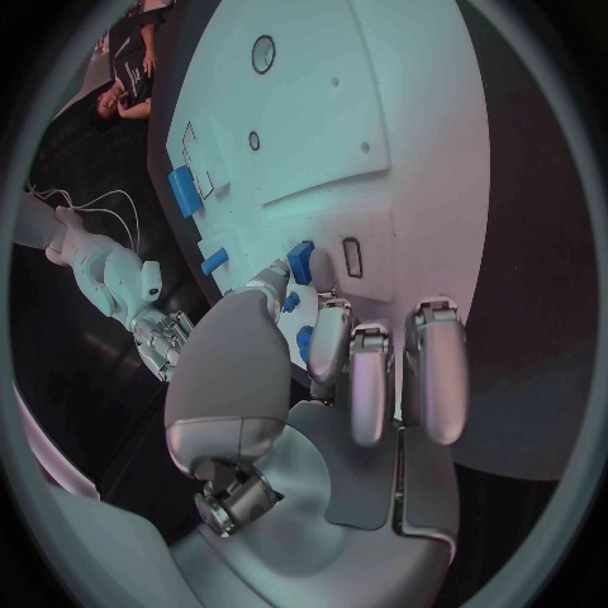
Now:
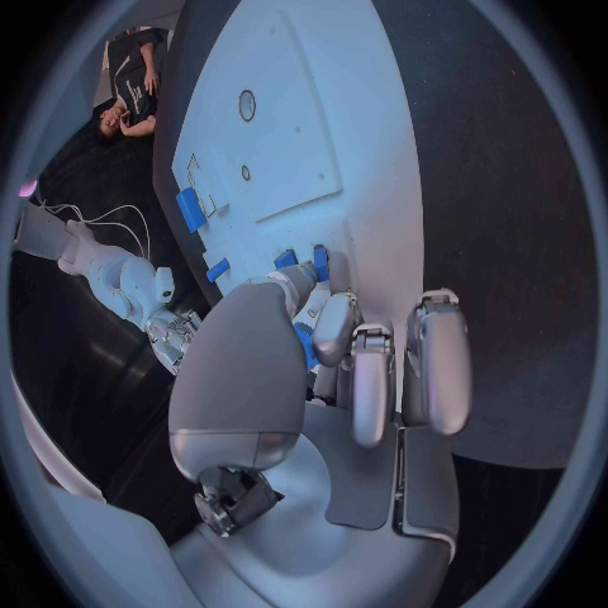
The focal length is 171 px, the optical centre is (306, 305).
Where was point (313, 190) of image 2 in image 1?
[350, 164]
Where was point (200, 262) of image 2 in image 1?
[195, 252]
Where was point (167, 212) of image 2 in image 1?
[162, 197]
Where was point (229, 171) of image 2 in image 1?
[233, 141]
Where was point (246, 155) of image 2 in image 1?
[256, 118]
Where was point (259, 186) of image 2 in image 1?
[270, 159]
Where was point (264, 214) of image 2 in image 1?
[275, 194]
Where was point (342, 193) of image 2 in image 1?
[389, 172]
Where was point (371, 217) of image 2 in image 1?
[424, 209]
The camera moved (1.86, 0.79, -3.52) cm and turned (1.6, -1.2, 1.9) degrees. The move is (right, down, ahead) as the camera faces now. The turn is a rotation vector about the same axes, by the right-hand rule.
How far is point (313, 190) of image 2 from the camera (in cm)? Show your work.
Same point in image 1: (350, 164)
Lens distortion: too large to triangulate
Depth ≈ 11.6 cm
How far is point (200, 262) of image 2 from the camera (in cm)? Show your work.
Same point in image 1: (195, 252)
Lens distortion: too large to triangulate
Depth ≈ 42.6 cm
